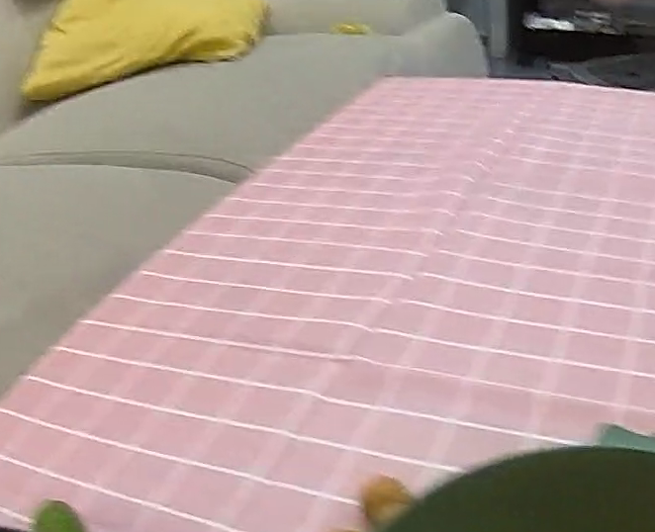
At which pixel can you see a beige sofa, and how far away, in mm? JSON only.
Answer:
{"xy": [11, 249], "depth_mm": 768}

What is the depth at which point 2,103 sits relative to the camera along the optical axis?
129.6 centimetres

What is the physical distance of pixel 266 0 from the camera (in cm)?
166.7

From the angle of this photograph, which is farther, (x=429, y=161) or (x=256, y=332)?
(x=429, y=161)

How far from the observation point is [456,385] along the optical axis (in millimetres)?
459

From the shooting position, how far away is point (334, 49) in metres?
1.328

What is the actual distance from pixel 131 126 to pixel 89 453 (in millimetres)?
721

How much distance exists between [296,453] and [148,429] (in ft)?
0.354

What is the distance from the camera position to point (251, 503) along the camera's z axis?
395 mm

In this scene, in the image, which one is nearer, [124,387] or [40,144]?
[124,387]

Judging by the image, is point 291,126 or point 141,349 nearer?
point 141,349

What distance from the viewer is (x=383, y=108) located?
100.5cm

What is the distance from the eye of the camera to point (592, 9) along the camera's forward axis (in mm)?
2590

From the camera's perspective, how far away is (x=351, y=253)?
635 millimetres

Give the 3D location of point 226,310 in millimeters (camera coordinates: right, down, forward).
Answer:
(-80, 34, 582)

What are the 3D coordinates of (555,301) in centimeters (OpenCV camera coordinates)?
(16.7, 2.4, 52.9)

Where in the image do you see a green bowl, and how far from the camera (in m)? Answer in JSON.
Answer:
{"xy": [556, 476], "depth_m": 0.286}

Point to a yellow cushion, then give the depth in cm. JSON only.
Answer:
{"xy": [150, 26], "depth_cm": 136.8}

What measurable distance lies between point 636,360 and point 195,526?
298 millimetres

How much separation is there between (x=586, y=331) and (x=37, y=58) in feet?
4.082
